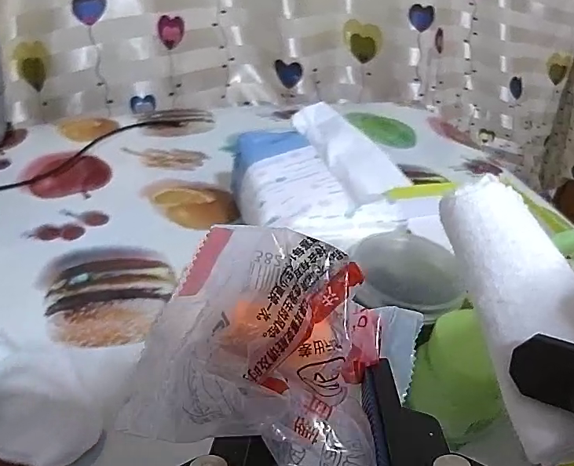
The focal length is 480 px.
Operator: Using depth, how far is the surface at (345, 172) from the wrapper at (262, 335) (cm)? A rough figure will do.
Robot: about 23 centimetres
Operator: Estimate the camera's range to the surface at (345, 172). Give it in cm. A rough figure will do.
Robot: about 31 centimetres
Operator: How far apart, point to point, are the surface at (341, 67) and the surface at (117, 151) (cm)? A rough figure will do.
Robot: about 43 centimetres
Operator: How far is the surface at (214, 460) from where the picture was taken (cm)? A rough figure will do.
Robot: about 8 centimetres
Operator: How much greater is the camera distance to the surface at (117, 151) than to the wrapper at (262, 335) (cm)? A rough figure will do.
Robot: about 39 centimetres
